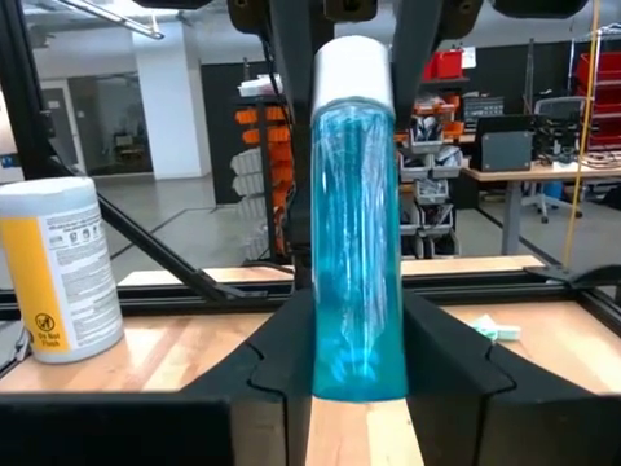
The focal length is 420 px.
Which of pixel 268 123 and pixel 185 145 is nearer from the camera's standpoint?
pixel 268 123

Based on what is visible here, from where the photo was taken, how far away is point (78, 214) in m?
0.484

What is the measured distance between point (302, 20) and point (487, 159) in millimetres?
2181

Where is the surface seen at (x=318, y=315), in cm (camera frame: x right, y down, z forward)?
(0.2, 1.8, 9.3)

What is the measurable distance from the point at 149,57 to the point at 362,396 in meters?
5.894

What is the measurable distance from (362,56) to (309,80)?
1.6 centimetres

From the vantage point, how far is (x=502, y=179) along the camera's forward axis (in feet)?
6.689

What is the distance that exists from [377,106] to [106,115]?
5.974 meters

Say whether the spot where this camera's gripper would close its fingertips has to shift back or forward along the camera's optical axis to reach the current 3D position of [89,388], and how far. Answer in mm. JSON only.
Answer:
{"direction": "forward", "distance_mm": 347}

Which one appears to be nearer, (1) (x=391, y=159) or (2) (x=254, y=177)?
(1) (x=391, y=159)

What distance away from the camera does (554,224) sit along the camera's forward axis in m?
3.639

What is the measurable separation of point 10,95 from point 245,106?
2277mm

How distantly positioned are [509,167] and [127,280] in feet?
6.378

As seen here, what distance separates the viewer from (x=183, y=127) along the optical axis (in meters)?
5.388

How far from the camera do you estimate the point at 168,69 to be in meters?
5.207

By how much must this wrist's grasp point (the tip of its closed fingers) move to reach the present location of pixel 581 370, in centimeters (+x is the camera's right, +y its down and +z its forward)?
(27.1, 12.5, 31.6)

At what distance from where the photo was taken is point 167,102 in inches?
208.51

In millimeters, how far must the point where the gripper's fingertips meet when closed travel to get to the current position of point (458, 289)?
530

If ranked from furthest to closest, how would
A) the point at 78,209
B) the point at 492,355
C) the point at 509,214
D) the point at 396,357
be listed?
the point at 509,214, the point at 78,209, the point at 396,357, the point at 492,355

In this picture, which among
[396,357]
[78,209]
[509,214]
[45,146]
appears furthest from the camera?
[509,214]

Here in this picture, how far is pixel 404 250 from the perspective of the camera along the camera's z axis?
90.97 inches

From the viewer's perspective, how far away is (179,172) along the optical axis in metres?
5.514

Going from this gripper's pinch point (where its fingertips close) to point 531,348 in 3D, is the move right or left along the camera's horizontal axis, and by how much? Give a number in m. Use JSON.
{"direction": "right", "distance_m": 0.241}

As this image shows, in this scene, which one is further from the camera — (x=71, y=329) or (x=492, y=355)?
(x=71, y=329)

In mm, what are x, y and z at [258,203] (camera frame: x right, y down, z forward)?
(-342, -191, 2729)

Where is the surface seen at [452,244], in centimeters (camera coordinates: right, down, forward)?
(78.1, 6.0, 227.7)

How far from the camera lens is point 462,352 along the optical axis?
6.9 centimetres
